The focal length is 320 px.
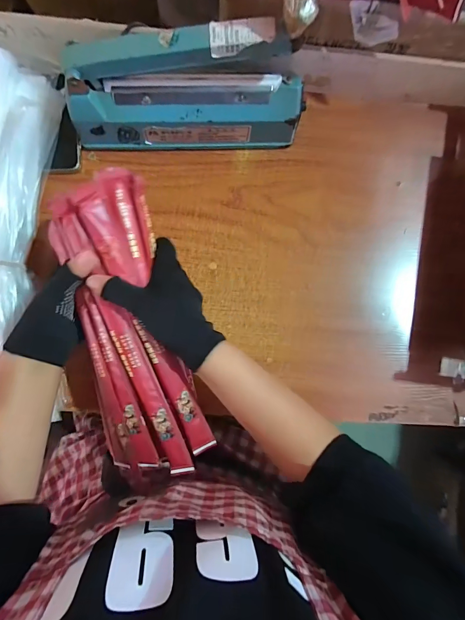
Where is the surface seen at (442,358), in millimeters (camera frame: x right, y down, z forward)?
(317, 73, 484)

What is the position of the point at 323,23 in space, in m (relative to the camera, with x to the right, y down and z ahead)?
(0.114, -0.357, 0.401)

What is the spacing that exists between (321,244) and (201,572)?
41.1cm

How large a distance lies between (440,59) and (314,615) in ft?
2.055

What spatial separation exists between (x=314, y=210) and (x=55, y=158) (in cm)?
37.8

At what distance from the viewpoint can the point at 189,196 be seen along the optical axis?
47.5cm

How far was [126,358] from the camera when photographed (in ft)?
1.119

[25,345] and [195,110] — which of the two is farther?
[195,110]

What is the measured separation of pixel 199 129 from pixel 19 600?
509 millimetres

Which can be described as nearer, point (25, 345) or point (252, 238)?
point (25, 345)

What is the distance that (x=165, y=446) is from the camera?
35.8cm

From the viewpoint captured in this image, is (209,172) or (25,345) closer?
(25,345)

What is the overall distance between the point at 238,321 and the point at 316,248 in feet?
0.523

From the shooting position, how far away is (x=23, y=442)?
1.020 feet

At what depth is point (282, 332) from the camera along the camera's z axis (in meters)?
0.474

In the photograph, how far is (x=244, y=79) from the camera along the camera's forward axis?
405 mm

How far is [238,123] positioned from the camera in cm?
43.6

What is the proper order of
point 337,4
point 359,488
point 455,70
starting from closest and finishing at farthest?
point 359,488
point 337,4
point 455,70

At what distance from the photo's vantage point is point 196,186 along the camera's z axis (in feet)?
1.565

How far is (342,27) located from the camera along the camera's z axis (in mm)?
403

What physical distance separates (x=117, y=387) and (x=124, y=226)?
0.170 metres

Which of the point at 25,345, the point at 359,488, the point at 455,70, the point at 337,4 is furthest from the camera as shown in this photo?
the point at 455,70

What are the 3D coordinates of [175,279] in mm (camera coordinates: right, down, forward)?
(-64, -34, 362)
